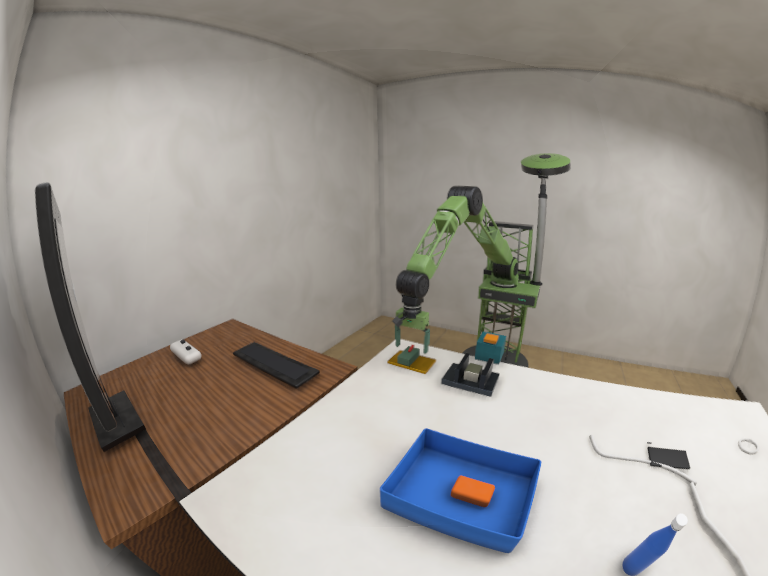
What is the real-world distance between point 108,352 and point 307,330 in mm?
1573

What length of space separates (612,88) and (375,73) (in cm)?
212.9

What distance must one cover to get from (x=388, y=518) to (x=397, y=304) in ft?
9.28

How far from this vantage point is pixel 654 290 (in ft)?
6.18

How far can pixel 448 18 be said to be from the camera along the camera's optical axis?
135.2 cm

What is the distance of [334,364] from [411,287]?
455 millimetres

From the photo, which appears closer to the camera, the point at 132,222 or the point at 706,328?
the point at 132,222

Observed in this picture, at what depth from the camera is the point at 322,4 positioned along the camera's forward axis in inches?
46.47

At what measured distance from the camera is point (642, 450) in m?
0.55

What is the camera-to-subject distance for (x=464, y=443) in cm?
64.1

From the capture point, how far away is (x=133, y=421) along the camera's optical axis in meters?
0.68

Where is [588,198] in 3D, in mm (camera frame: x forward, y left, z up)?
(2038, -1683, 737)

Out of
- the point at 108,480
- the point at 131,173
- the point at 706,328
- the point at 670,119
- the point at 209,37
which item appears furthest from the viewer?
the point at 706,328

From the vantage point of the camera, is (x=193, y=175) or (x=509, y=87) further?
(x=509, y=87)

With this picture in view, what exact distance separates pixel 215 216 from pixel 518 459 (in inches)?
72.83

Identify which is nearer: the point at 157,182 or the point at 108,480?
the point at 108,480

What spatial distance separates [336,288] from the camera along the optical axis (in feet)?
8.88

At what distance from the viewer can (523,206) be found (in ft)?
7.74

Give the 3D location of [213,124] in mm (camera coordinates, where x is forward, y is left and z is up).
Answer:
(1423, 1009, 967)

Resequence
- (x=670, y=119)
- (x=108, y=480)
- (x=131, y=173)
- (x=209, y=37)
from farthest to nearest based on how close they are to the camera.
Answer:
(x=670, y=119) → (x=209, y=37) → (x=131, y=173) → (x=108, y=480)

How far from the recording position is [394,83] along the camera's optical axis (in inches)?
102.33

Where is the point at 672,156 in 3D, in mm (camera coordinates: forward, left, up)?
(1506, -2345, 1069)

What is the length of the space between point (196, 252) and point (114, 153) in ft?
2.47
